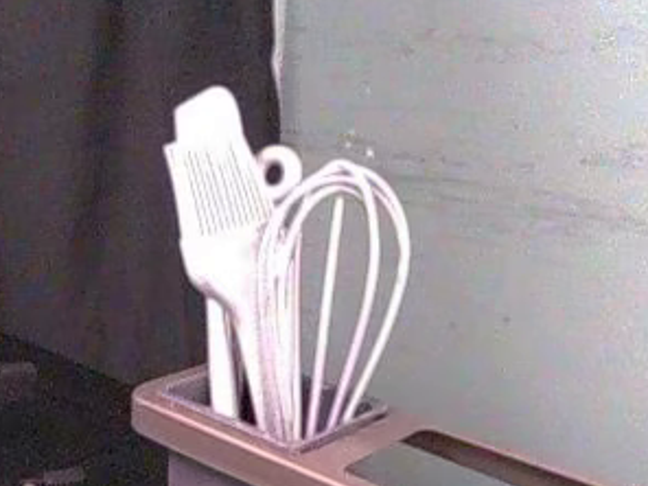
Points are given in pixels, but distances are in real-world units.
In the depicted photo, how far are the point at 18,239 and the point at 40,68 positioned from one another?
162mm

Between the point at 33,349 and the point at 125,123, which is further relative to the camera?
the point at 125,123

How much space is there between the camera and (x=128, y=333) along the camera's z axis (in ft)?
3.013

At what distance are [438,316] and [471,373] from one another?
62mm

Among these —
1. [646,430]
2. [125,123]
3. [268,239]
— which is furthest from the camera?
[125,123]

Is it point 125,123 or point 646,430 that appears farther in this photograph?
point 125,123

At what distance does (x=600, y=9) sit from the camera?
73.7 centimetres

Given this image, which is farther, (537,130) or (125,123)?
(125,123)

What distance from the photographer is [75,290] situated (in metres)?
0.858

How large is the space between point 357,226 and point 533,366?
219mm

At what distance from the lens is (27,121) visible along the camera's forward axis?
79.4 cm

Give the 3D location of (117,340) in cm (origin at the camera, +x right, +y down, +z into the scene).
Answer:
(-22.2, 10.4, 90.4)

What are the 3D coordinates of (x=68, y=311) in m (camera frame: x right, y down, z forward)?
(-0.261, 0.070, 0.858)

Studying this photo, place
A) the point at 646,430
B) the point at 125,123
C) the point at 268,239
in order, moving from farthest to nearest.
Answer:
the point at 125,123
the point at 646,430
the point at 268,239

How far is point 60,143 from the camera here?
32.22 inches

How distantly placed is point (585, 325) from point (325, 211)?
28.3cm

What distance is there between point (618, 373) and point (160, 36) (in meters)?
0.517

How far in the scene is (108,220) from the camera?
2.837ft

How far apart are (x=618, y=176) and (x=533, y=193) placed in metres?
0.070

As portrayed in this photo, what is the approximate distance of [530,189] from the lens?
31.02 inches

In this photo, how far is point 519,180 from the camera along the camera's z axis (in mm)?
793

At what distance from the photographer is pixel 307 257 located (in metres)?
0.938

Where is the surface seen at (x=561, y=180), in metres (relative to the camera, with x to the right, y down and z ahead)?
(0.194, -0.049, 0.772)
